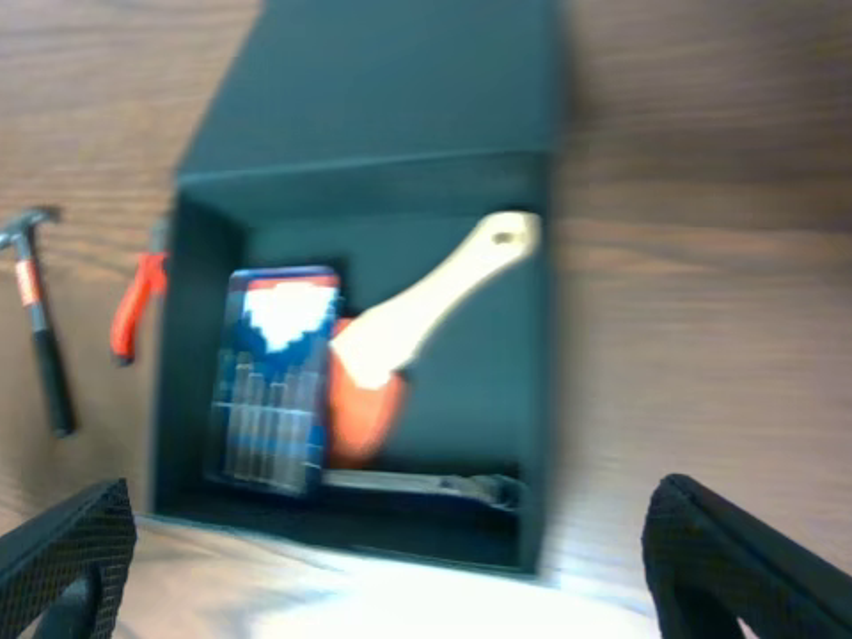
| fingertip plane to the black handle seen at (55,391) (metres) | 0.284 |
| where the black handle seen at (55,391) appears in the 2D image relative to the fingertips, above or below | above |
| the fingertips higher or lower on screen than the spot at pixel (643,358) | lower |
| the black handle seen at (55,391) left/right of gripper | left |
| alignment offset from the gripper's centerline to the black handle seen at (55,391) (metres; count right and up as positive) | [-0.221, -0.151] |
